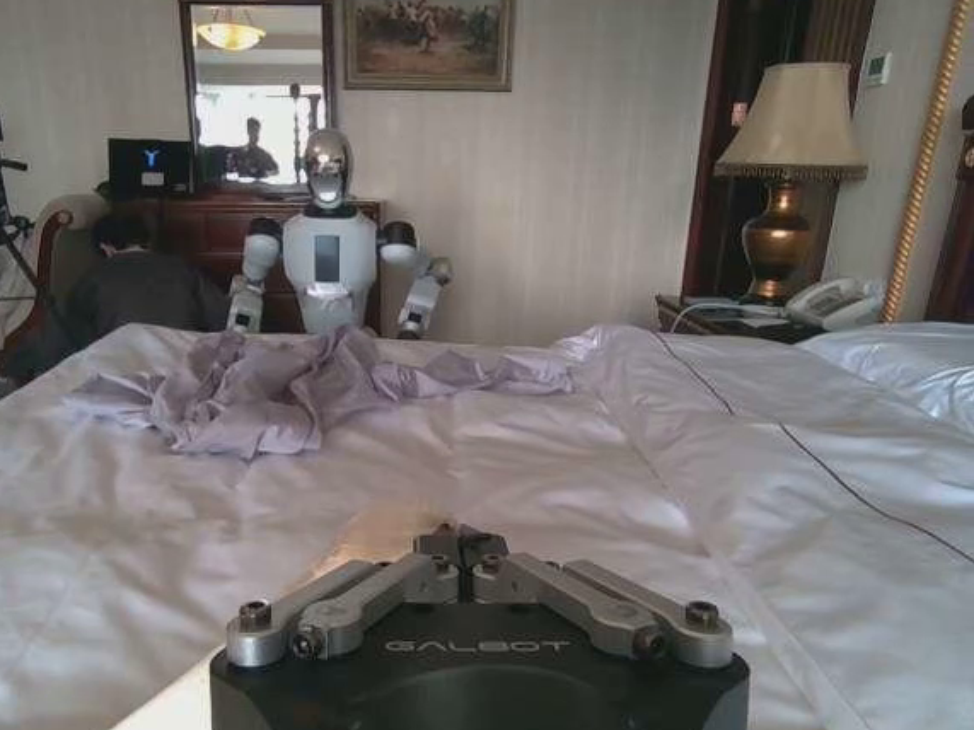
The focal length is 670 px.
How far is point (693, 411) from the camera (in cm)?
97.4
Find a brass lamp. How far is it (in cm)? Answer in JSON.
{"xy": [795, 139], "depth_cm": 196.1}
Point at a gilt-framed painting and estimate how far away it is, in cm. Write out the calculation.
Position in the image: (420, 33)
Edges: (347, 34), (512, 34)
Apparent span = 512 - 347 = 165 px
Physical span ≈ 78.1 cm
Depth = focal length * physical span / apparent span = 670 * 78.1 / 165 = 317.1 cm
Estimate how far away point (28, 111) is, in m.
3.21
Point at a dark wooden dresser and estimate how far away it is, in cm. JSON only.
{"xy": [203, 225], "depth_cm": 292.8}
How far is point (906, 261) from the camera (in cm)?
189.7
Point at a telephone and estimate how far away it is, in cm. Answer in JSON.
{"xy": [841, 302], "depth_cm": 187.2}
